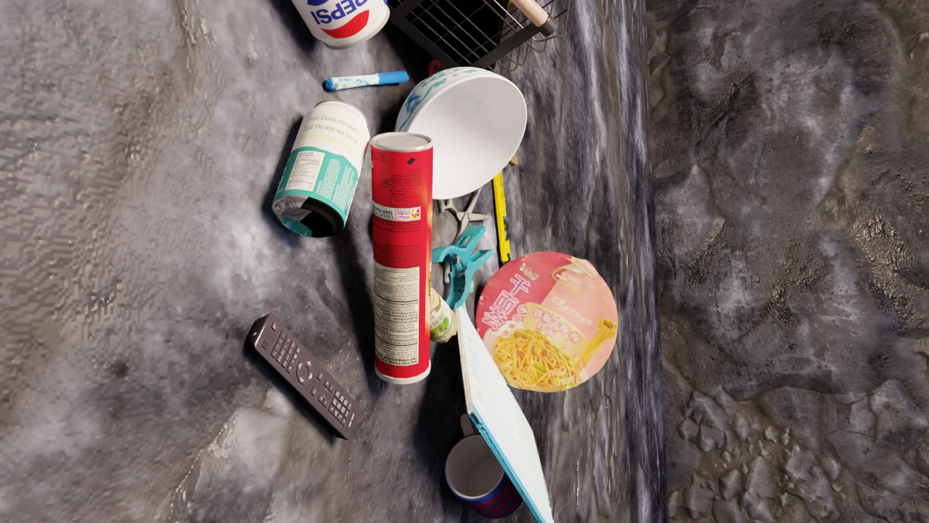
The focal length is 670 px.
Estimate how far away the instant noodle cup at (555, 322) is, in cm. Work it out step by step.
Opposite edges: (475, 321), (618, 321)
True span parallel to the image plane ≈ 18.7 cm
Span in pixels = 618 − 475 = 143 px
Distance = focal length × true span / span in pixels = 670 × 18.7 / 143 = 87.6 cm
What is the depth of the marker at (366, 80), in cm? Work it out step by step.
Opposite edges: (323, 85), (409, 76)
True span parallel to the image plane ≈ 8.1 cm
Span in pixels = √((409 − 323)² + (85 − 76)²) = 86 px
Distance = focal length × true span / span in pixels = 670 × 8.1 / 86 = 63.1 cm
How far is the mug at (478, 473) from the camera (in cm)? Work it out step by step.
Opposite edges: (460, 417), (519, 506)
True span parallel to the image plane ≈ 12.3 cm
Span in pixels = √((519 − 460)² + (506 − 417)²) = 107 px
Distance = focal length × true span / span in pixels = 670 × 12.3 / 107 = 77.0 cm
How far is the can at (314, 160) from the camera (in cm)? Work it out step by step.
Opposite edges: (341, 101), (301, 235)
True span parallel to the image plane ≈ 10.8 cm
Span in pixels = √((341 − 301)² + (235 − 101)²) = 140 px
Distance = focal length × true span / span in pixels = 670 × 10.8 / 140 = 51.7 cm
